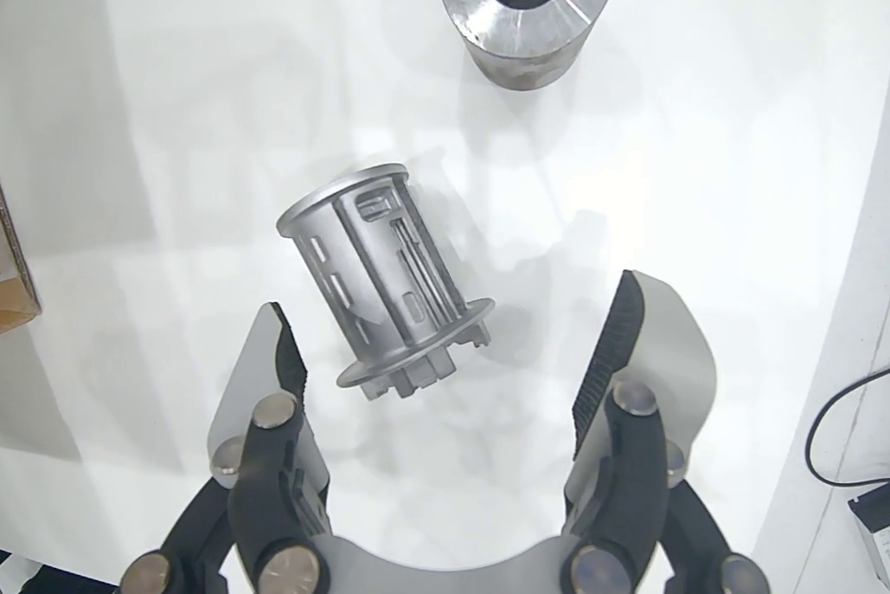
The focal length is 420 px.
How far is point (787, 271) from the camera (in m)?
0.14
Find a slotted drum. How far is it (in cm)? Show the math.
Position in the image: (387, 268)
Edges: (335, 182), (434, 381)
Span in pixels = √((434 - 335)² + (381 - 182)²) = 222 px
Physical span ≈ 6.5 cm
Depth = focal length · physical span / span in pixels = 420 · 6.5 / 222 = 12.3 cm
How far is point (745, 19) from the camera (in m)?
0.12
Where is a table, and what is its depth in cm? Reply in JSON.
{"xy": [182, 35], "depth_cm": 14.8}
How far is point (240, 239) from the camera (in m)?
0.17
